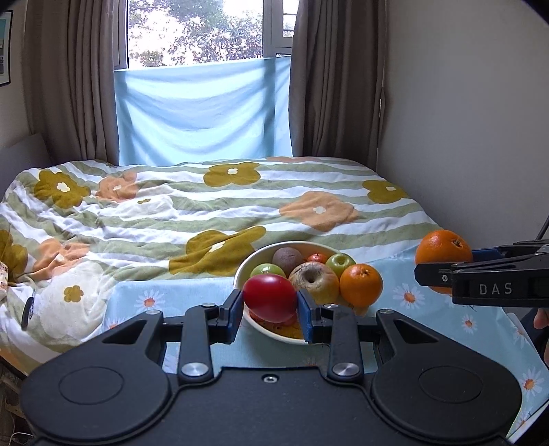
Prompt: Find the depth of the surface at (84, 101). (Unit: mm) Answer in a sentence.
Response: I'd say 1013 mm.

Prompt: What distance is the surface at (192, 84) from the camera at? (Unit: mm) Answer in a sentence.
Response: The surface at (192, 84) sits about 1280 mm away.

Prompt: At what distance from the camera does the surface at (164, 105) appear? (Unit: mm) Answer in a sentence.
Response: The surface at (164, 105) sits about 1315 mm away.

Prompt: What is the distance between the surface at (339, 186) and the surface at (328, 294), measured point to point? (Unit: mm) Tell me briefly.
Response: 878 mm or so.

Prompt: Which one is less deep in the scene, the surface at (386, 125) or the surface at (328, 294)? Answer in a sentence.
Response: It looks like the surface at (328, 294) is nearer.

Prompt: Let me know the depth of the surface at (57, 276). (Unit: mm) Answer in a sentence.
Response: Its depth is about 595 mm.

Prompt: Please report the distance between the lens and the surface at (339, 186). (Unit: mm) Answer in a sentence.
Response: The camera is 1108 mm from the surface at (339, 186).

